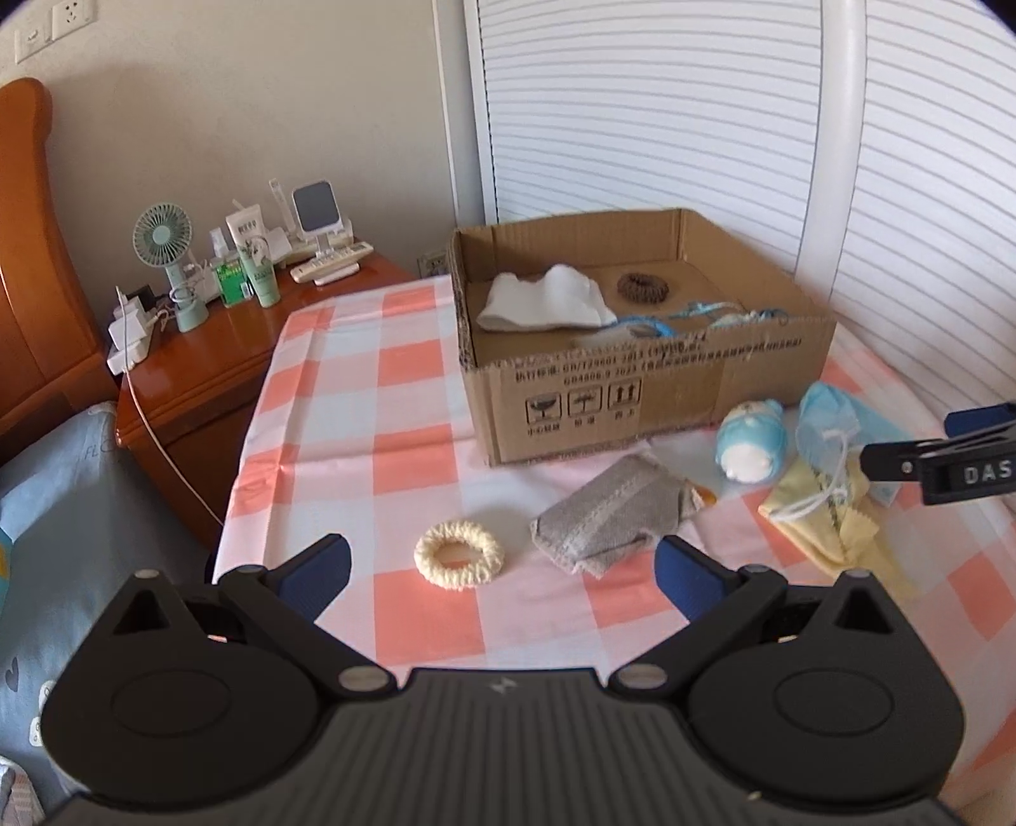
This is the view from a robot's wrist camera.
Roughly how far is the blue face mask at pixel <834, 426> from the small fan at pixel <164, 230> in the actual scene? Roughly is fine. Tell me briefly.
Answer: Somewhere around 33 inches.
Straight-line distance, the cardboard box at pixel <541, 397> to the cream scrunchie at pixel <442, 534>? Roughly is fine. Tell me briefly.
Answer: My estimate is 4 inches.
